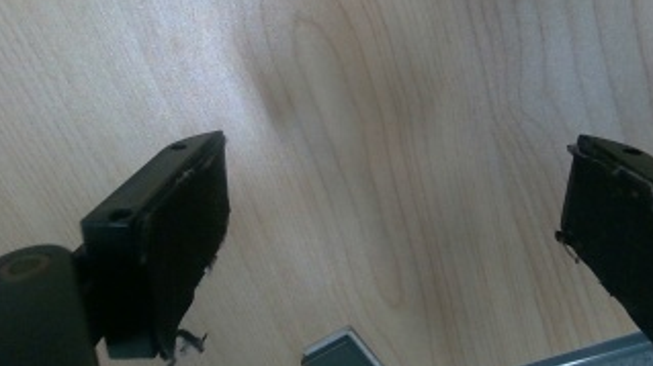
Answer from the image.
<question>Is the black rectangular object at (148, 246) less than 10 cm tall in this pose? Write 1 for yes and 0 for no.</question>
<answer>1</answer>
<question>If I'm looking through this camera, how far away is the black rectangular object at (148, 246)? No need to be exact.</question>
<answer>About 8 cm from the camera.</answer>
